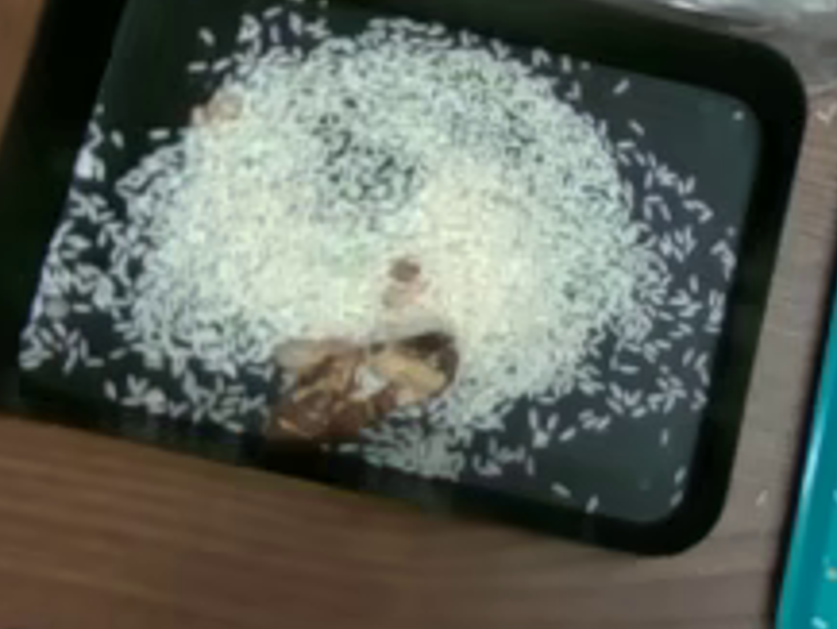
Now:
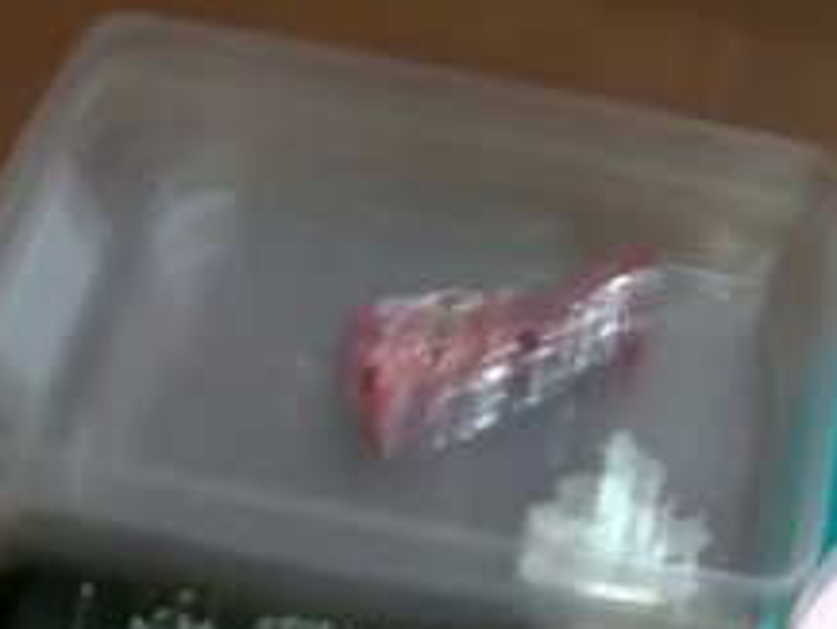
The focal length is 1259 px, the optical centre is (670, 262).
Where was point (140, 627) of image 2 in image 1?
[252, 24]
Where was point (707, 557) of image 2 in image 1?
out of view
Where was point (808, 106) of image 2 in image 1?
out of view
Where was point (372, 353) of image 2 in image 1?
out of view
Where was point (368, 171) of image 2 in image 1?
out of view
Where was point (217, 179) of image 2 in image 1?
out of view
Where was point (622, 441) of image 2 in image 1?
out of view
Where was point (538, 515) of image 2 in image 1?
out of view
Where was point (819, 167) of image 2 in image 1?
out of view
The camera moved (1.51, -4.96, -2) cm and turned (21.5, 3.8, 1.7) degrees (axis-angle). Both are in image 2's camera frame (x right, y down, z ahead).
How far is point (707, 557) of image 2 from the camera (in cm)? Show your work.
Match in image 1: out of view, so can't triangulate
Depth ≈ 52.0 cm
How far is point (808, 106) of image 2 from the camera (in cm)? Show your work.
Match in image 1: out of view, so can't triangulate
Depth ≈ 66.1 cm
